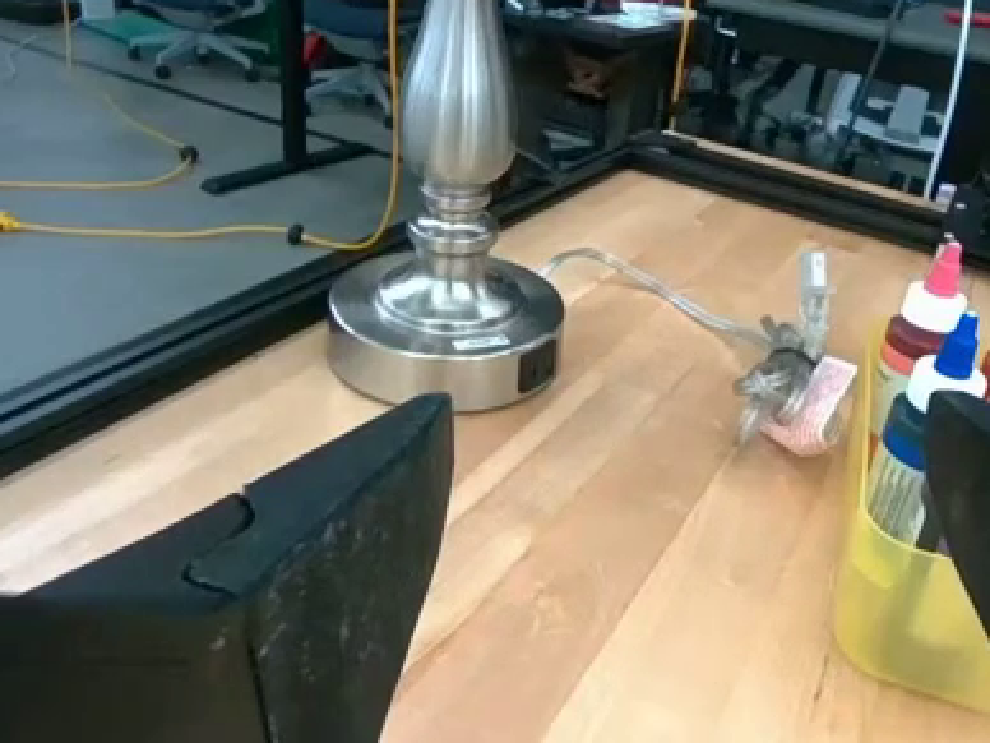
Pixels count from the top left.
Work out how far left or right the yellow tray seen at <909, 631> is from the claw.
8.5 cm to the right
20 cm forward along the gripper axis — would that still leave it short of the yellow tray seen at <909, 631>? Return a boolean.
false
